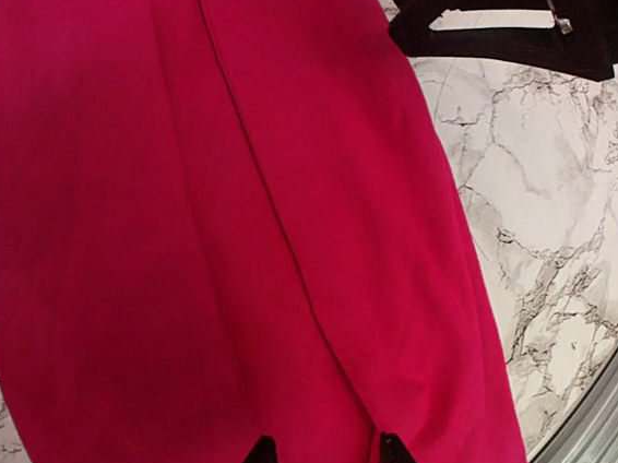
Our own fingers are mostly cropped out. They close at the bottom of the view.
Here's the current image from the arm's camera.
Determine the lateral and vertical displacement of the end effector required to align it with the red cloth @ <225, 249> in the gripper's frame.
42 millimetres to the left; 30 millimetres up
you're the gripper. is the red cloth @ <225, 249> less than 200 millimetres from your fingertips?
yes
